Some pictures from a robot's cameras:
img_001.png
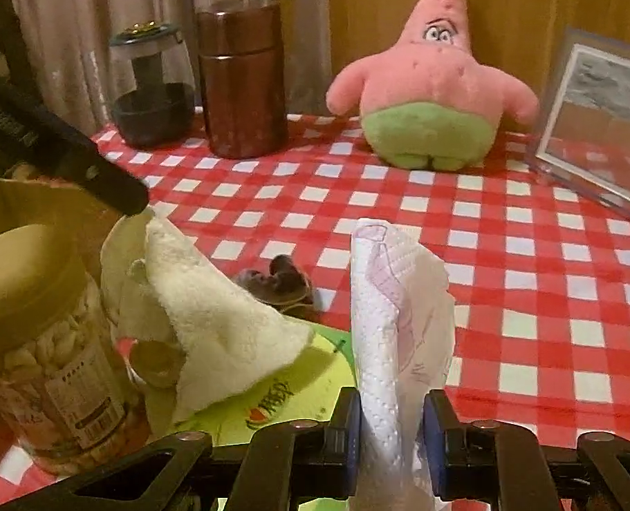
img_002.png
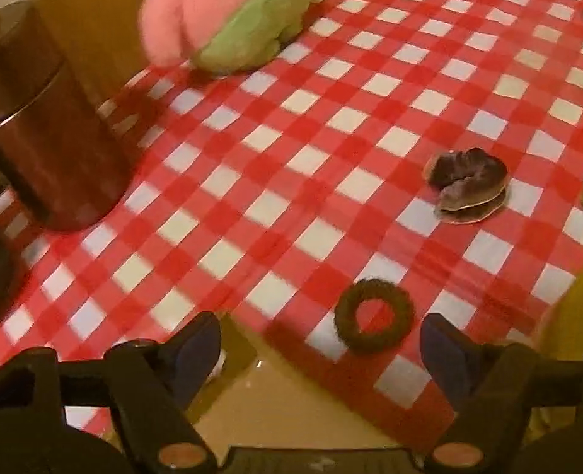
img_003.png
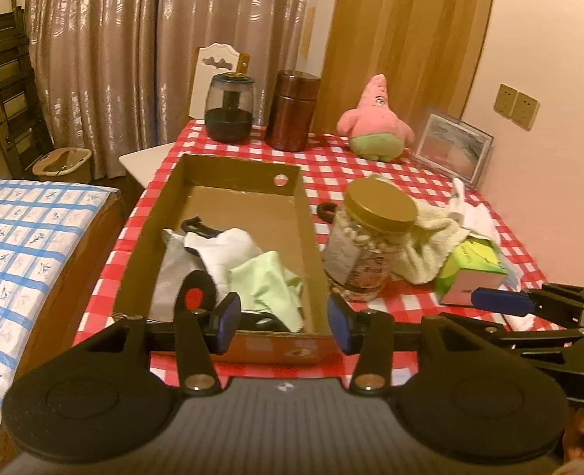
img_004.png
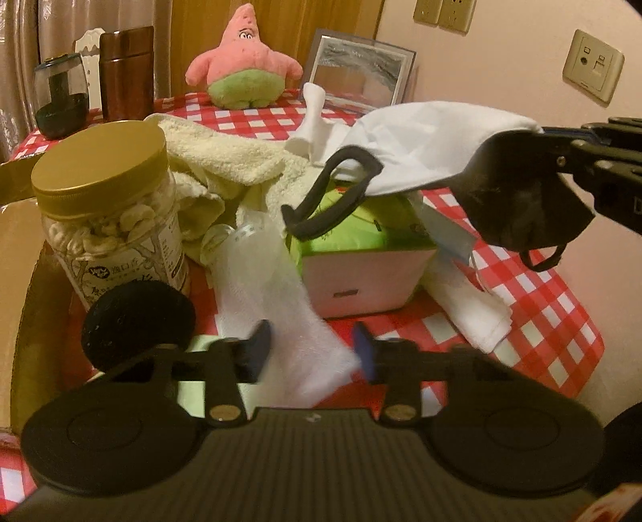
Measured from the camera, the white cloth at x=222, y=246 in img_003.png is 32.4 cm away.
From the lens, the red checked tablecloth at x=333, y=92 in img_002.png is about 42.3 cm away.
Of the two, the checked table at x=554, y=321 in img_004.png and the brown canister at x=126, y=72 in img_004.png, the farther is the brown canister.
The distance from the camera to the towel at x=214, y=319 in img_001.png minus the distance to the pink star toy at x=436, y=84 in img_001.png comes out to -24.6 cm.
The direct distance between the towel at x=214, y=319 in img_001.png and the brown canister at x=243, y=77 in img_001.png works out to 41.3 cm.
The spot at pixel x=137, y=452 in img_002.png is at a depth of 6.5 cm.
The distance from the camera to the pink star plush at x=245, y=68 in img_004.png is 45.9 cm.
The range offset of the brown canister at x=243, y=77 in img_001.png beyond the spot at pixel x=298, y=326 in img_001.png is 35.1 cm.
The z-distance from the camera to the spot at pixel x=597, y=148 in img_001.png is 48.6 cm.
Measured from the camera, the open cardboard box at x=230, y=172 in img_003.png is 50.0 cm away.
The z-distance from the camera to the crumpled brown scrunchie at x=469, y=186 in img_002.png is 28.9 cm.
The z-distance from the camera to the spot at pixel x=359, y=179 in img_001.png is 57.5 cm.
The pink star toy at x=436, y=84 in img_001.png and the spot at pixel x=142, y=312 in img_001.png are 37.5 cm apart.
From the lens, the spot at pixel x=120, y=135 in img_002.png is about 46.6 cm away.
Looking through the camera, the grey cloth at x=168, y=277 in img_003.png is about 31.8 cm away.
